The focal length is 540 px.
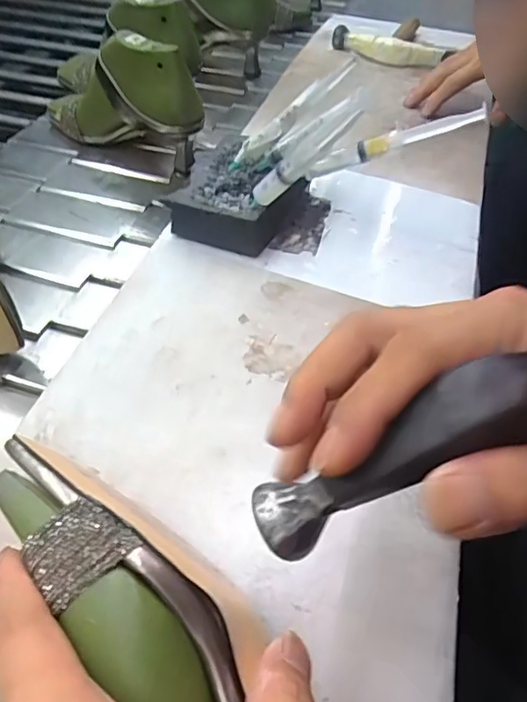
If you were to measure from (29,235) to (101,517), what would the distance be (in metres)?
0.41

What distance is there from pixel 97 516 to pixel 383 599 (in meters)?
0.14

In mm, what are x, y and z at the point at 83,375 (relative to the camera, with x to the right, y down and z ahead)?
(-111, 15, 336)

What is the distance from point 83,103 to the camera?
2.009 feet

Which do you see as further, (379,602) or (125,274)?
(125,274)

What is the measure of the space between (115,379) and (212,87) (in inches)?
22.96

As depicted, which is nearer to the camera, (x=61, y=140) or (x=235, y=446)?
(x=235, y=446)

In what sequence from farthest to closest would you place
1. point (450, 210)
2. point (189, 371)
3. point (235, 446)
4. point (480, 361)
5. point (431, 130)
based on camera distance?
point (450, 210), point (431, 130), point (189, 371), point (235, 446), point (480, 361)

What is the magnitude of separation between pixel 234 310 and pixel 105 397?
0.365 feet

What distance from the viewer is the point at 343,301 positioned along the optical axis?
0.40 m

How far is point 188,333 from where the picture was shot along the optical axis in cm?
36.9

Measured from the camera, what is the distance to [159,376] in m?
0.34

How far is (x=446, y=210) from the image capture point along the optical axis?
1.585ft

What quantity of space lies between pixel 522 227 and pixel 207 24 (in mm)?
516

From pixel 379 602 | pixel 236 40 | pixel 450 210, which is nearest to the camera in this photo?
pixel 379 602

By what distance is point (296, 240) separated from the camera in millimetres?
444

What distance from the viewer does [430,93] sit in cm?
60.5

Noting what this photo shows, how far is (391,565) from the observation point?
259 millimetres

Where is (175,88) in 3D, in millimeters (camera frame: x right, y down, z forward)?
(-87, -258, 533)

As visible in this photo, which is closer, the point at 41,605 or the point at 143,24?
the point at 41,605

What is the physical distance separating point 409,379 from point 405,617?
14.2cm

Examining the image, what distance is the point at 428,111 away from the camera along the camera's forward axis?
1.986 ft

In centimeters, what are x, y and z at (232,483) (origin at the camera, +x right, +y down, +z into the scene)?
(-1.7, 7.2, 29.5)
